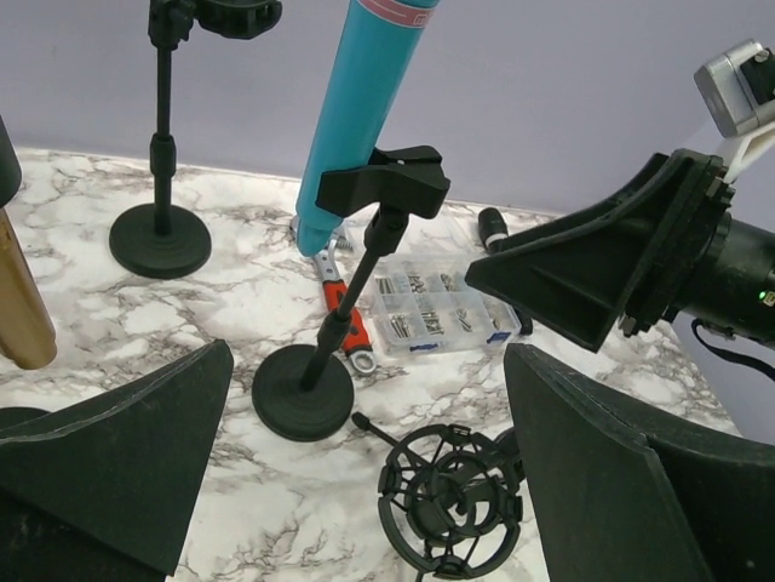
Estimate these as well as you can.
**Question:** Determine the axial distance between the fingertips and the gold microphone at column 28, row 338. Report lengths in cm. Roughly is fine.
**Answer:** about 8 centimetres

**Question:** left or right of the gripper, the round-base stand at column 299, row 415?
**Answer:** left

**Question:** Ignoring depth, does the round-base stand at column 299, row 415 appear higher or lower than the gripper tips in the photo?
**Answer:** lower

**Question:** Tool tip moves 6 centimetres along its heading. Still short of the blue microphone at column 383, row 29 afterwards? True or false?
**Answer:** true

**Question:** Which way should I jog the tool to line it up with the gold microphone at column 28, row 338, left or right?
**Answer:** left

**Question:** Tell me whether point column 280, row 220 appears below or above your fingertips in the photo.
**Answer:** above

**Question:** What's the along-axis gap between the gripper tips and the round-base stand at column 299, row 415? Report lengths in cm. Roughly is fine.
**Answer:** about 14 centimetres

